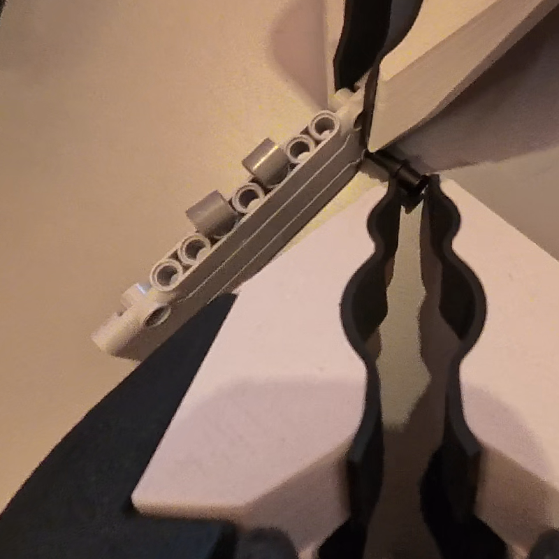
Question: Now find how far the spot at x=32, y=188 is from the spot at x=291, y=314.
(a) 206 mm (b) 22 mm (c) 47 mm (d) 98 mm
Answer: (d) 98 mm

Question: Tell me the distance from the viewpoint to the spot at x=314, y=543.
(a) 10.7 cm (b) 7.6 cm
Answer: (b) 7.6 cm

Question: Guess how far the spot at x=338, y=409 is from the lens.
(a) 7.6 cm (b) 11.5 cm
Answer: (a) 7.6 cm

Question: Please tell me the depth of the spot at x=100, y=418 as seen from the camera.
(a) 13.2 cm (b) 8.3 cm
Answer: (b) 8.3 cm

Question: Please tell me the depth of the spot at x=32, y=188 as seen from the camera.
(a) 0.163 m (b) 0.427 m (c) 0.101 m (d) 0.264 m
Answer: (a) 0.163 m

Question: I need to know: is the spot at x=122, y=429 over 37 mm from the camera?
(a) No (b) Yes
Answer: (b) Yes

